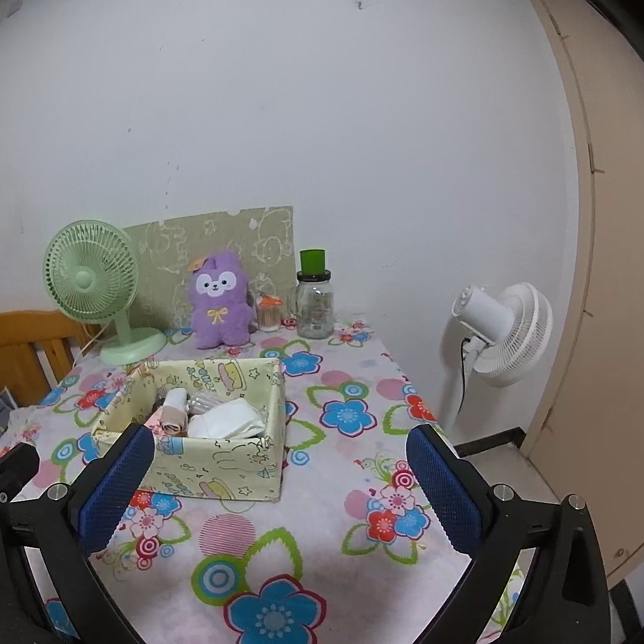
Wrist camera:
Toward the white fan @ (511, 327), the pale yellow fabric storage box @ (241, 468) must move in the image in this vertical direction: up.
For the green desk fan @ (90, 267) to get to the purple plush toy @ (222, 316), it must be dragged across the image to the right.
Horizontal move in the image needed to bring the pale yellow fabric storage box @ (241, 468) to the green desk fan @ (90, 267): left.
